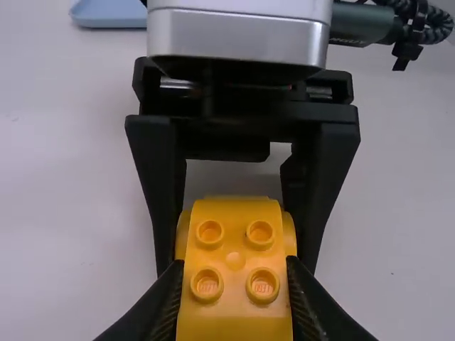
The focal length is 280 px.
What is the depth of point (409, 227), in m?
0.170
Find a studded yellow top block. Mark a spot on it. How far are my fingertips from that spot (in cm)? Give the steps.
Where the fingertips would meet: pixel (235, 273), depth ≈ 9.5 cm
Studded yellow top block: pixel (234, 315), depth ≈ 7.7 cm
Forward = object depth − fingertip depth = 7.7 − 9.5 = -1.8 cm
Right of the fingertips ≈ 0.0 cm
Down from the fingertips ≈ 0.6 cm
Straight-line distance = √(forward² + right² + down²) = √((-1.8)² + 0.0² + 0.6²) = 1.9 cm
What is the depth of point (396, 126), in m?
0.237
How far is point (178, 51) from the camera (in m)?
0.072
